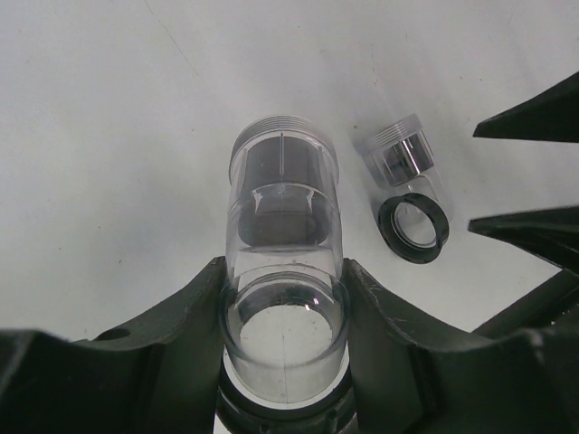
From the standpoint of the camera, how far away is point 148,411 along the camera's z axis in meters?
0.062

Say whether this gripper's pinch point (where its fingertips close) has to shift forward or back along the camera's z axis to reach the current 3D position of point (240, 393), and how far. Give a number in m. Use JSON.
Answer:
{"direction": "back", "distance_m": 0.031}

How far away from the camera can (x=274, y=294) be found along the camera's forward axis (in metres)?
0.111

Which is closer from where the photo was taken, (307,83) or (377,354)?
(377,354)

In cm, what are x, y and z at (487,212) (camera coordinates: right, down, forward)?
(22.1, -0.8, 39.9)

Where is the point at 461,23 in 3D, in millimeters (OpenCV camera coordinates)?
(207, -241, 427)

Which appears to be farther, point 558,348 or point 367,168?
point 367,168

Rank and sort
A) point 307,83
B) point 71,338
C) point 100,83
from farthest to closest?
point 307,83 > point 100,83 > point 71,338

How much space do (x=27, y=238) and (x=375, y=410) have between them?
11.70 inches

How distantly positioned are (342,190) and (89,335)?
0.837ft

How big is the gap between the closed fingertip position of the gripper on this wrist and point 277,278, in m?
0.035

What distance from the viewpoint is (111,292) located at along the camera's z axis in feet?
0.936

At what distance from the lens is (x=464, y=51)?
422 mm

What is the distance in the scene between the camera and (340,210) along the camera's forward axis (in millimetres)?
351

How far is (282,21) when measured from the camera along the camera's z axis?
1.185 ft

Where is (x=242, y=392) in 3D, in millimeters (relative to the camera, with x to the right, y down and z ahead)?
(-17, 58, 118)

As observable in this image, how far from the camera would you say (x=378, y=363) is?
0.084 meters

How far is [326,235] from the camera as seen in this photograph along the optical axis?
134mm

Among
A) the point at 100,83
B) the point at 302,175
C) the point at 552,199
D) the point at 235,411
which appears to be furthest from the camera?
the point at 552,199

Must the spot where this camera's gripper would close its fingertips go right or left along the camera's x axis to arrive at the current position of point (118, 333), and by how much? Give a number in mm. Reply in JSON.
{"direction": "left", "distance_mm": 37}

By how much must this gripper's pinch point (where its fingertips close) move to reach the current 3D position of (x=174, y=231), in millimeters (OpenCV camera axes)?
(-101, -8, 156)

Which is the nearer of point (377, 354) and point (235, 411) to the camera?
point (377, 354)

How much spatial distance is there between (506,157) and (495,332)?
0.202 meters

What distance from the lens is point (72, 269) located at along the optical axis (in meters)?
0.280

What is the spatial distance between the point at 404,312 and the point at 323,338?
1.23 inches

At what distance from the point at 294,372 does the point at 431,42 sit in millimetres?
426

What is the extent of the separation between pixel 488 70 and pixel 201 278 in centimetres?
45.8
